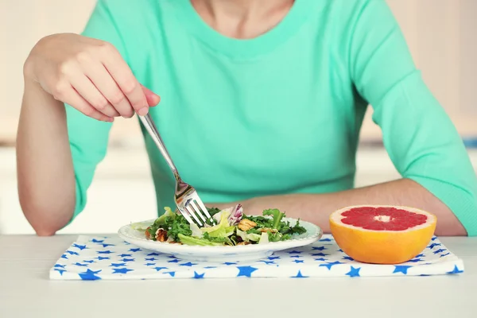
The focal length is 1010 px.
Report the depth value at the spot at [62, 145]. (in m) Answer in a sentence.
The z-distance from the camera to the spot at [62, 145] is 1.369 m.
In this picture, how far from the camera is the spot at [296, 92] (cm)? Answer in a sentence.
From the lens, the spot at [296, 92] is about 152.8 cm away.
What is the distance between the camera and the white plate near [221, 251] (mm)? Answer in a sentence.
The depth of the white plate near [221, 251] is 1036 mm.
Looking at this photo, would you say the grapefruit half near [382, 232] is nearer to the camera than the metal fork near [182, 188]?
Yep
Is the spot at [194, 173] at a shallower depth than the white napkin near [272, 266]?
Nope
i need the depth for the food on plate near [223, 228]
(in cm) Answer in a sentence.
In this image, the depth of the food on plate near [223, 228] is roughly 108.9 cm.
